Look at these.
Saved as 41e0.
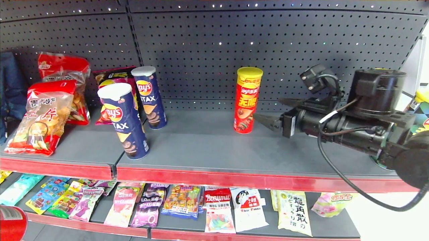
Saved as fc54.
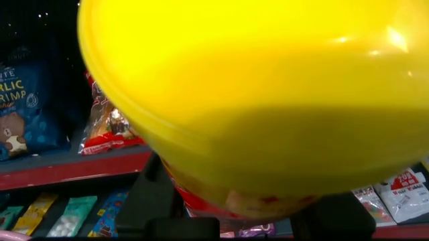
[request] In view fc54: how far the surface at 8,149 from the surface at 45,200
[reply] Approximately 22.4 in
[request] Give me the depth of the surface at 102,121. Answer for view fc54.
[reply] Approximately 20.2 in
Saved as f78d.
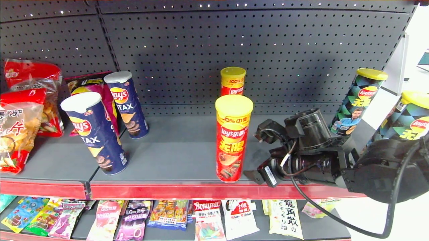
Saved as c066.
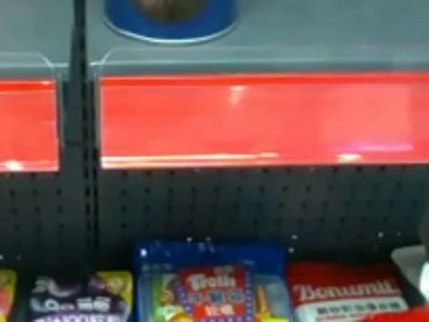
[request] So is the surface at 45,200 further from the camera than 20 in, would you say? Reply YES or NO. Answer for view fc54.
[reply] YES
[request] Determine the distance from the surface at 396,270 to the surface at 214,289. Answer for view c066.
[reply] Approximately 8.7 in
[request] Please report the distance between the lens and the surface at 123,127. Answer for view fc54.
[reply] Approximately 19.0 in
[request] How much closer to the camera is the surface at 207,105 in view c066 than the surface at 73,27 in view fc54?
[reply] 13.1 in
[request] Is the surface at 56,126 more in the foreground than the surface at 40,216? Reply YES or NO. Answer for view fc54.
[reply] YES
